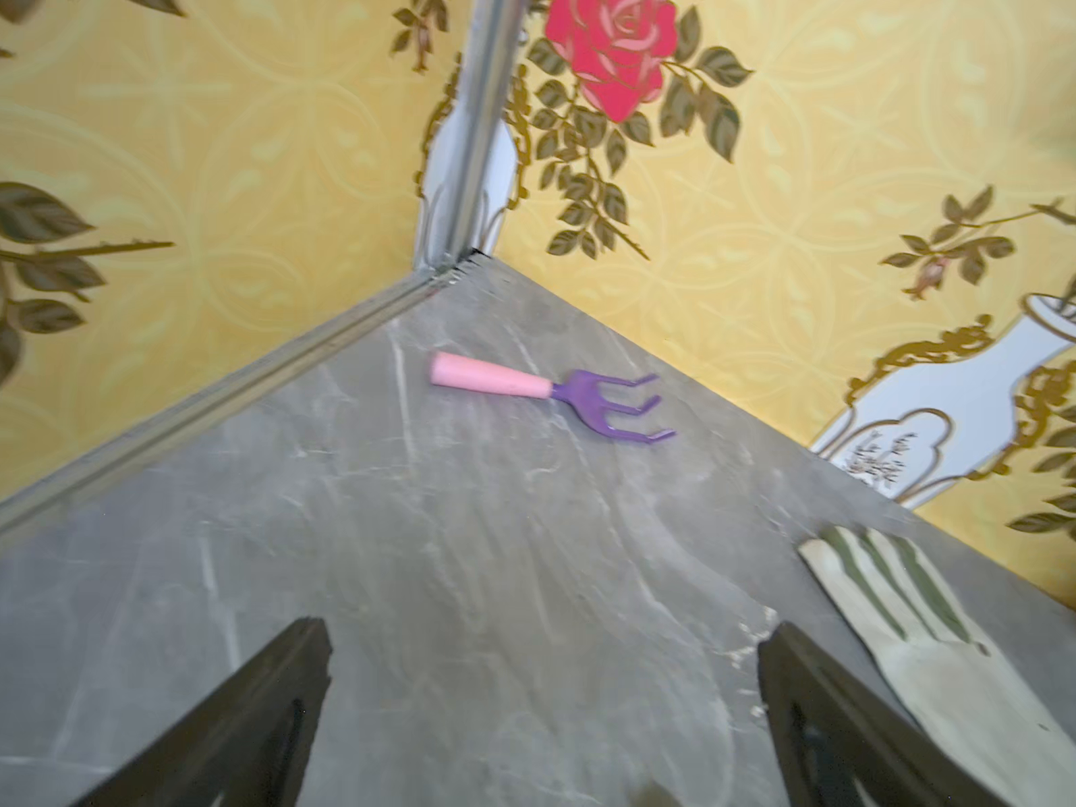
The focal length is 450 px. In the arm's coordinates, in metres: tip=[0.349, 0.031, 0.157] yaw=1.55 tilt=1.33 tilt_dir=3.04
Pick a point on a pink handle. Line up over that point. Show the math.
Pink handle: pixel (538, 387)
Spot straight below the gripper: (421, 797)
Gap right in the picture ≈ 0.051 m
Gap up in the picture ≈ 0.251 m
Picture right, in the arm's axes = (cos(yaw), sin(yaw)) = (cos(1.55), sin(1.55)) = (0.021, 1.000)
Picture up, in the arm's axes = (-sin(yaw), cos(yaw)) = (-1.000, 0.021)
Move = gap right × picture right + gap up × picture up = 0.051 × (0.021, 1.000) + 0.251 × (-1.000, 0.021) = (-0.250, 0.056) m
Goal = tip + move = (0.349, 0.031) + (-0.250, 0.056) = (0.099, 0.087) m
Length of the move = √((-0.250)² + 0.056²) = 0.256 m
Already lined up (within 0.02 m)? 0.256 ≥ 0.02, so no
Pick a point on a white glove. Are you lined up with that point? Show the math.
White glove: pixel (900, 629)
Spot straight below the gripper: (421, 797)
Gap right in the picture ≈ 0.334 m
Gap up in the picture ≈ 0.102 m
Picture right, in the arm's axes = (cos(yaw), sin(yaw)) = (cos(1.55), sin(1.55)) = (0.021, 1.000)
Picture up, in the arm's axes = (-sin(yaw), cos(yaw)) = (-1.000, 0.021)
Move = gap right × picture right + gap up × picture up = 0.334 × (0.021, 1.000) + 0.102 × (-1.000, 0.021) = (-0.095, 0.336) m
Goal = tip + move = (0.349, 0.031) + (-0.095, 0.336) = (0.254, 0.367) m
Length of the move = √((-0.095)² + 0.336²) = 0.349 m
Lined up (within 0.02 m)? 0.349 ≥ 0.02, so no
